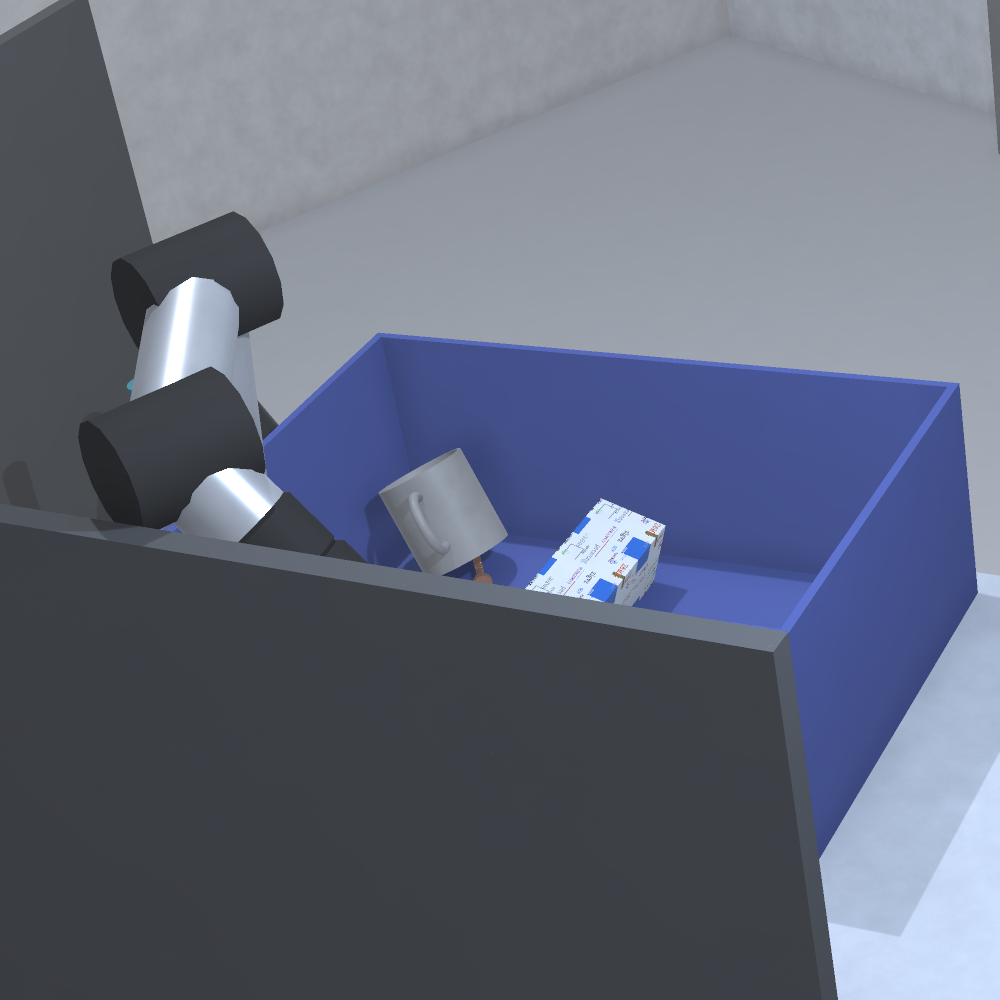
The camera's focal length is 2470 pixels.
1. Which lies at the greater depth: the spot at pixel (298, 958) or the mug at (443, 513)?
The mug at (443, 513)
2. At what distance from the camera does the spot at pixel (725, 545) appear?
2.37 m
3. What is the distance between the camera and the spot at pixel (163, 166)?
5.16 m
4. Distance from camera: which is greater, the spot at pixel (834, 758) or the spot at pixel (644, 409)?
The spot at pixel (644, 409)
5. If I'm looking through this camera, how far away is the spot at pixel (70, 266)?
2.53 m
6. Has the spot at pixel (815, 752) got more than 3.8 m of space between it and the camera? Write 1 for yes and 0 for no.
0
